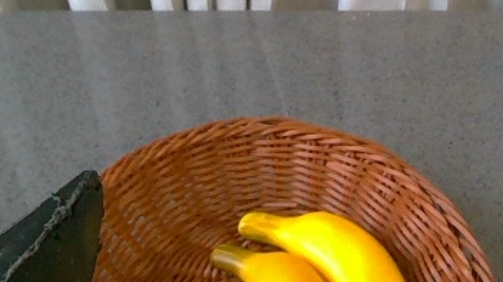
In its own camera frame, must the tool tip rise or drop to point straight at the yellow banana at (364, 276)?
down
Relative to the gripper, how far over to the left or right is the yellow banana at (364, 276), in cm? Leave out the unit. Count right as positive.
+3.0
